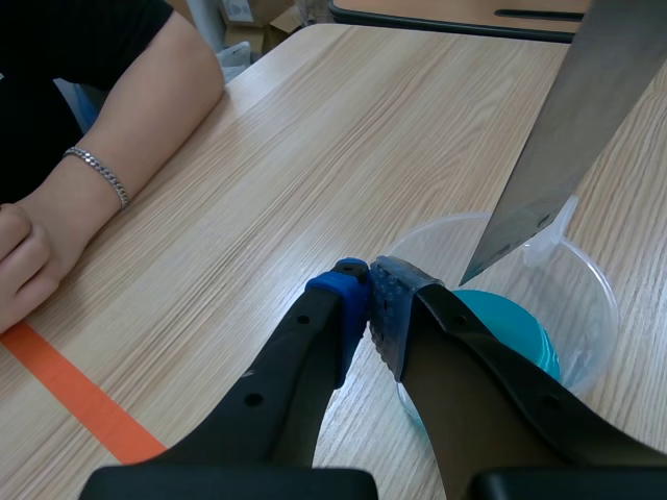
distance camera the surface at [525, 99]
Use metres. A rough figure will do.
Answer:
~0.39 metres
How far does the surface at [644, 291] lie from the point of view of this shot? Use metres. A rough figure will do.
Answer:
~0.24 metres
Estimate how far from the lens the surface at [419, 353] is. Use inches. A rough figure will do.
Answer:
~4 inches
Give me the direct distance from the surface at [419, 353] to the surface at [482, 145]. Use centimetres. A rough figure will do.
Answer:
~30 centimetres
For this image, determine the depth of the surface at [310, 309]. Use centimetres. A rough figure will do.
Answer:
~9 centimetres
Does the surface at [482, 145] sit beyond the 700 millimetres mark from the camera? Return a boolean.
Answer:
False
